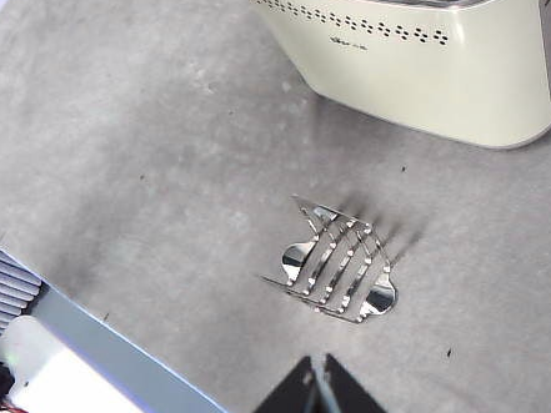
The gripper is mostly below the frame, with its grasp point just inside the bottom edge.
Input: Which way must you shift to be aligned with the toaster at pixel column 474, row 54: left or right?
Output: right
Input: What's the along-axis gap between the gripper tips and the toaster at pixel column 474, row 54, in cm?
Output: 25.8
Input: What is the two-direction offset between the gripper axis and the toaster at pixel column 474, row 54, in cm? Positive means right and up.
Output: (9.3, 6.5)
